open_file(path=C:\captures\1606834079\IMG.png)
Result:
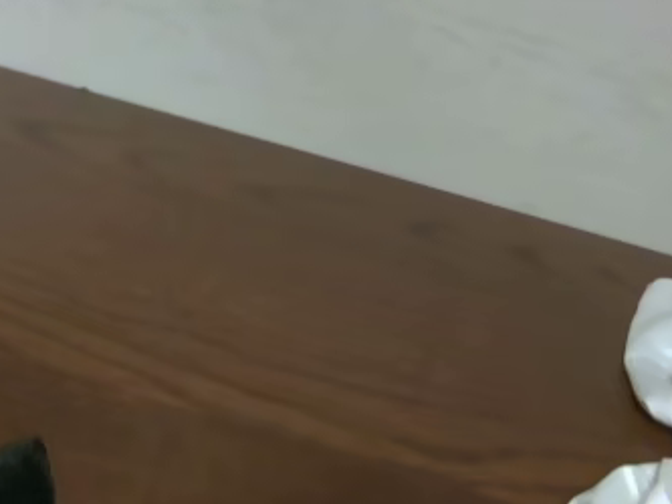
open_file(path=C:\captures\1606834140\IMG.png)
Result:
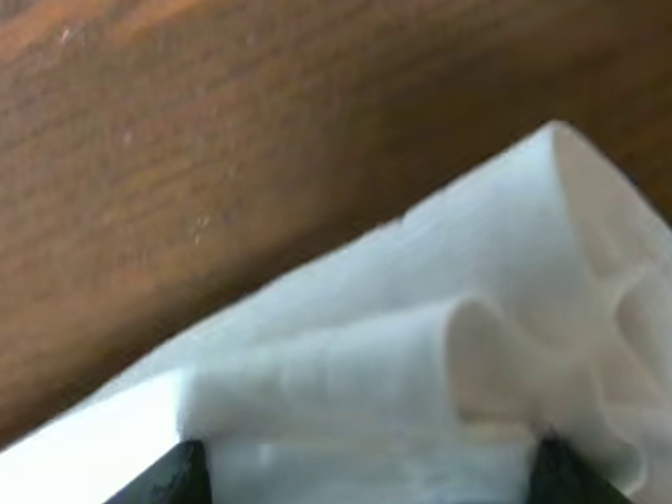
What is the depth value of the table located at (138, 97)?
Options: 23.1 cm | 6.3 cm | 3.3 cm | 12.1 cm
12.1 cm
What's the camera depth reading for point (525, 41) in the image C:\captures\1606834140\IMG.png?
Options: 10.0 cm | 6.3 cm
10.0 cm
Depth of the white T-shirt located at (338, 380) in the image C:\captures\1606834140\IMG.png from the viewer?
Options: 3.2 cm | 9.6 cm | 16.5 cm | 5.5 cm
9.6 cm
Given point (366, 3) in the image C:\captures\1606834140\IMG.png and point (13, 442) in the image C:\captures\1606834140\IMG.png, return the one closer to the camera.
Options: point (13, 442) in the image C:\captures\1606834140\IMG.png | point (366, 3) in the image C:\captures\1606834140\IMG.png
point (366, 3) in the image C:\captures\1606834140\IMG.png
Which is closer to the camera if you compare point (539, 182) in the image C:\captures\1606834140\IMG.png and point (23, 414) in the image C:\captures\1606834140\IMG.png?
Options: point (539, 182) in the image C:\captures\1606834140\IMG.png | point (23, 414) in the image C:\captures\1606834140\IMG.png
point (539, 182) in the image C:\captures\1606834140\IMG.png
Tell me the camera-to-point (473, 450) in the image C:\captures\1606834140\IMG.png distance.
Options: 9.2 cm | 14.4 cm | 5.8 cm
9.2 cm
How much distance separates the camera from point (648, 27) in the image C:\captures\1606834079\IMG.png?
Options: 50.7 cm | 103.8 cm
50.7 cm
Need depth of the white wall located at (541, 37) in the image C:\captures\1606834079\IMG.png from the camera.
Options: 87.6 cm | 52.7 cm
52.7 cm
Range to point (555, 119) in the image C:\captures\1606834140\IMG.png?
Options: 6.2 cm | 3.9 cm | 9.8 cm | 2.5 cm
9.8 cm
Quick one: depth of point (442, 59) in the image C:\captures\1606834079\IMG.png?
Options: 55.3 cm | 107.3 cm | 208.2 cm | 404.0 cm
55.3 cm
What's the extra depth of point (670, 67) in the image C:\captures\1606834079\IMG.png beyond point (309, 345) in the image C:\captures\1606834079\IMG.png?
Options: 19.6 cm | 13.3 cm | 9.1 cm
13.3 cm
